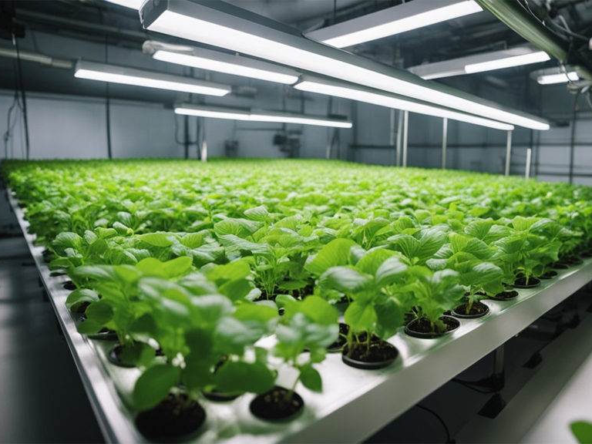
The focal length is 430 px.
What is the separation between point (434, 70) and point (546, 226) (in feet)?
6.34

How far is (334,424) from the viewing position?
0.61 m

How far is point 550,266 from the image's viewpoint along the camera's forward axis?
1.49 meters

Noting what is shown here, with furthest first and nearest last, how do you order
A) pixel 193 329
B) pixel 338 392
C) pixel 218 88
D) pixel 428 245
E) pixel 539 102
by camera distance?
pixel 539 102, pixel 218 88, pixel 428 245, pixel 338 392, pixel 193 329

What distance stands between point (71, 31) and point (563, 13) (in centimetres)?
660

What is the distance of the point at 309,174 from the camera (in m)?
4.69

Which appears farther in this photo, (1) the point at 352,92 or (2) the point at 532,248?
(1) the point at 352,92

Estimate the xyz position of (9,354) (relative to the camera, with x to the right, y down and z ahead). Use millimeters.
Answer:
(-1468, 678, 2216)

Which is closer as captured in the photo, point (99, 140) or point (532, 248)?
point (532, 248)

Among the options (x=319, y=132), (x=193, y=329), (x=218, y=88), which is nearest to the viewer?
(x=193, y=329)

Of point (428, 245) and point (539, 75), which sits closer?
point (428, 245)

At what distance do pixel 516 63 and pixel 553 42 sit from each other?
0.35 metres

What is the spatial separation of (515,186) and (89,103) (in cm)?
685

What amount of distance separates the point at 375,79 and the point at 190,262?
1.63 meters

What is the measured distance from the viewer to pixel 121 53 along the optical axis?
742 centimetres

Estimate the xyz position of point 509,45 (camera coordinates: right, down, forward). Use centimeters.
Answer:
(285, -236, 570)

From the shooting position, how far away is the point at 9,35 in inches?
169

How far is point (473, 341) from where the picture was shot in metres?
0.90

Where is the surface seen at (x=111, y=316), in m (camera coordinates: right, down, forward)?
(-0.32, 0.16, 0.75)

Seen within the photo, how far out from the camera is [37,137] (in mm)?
6981

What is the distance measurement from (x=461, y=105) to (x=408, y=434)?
7.09 ft

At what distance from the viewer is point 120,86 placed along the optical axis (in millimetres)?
7021

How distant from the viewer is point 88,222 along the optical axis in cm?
150
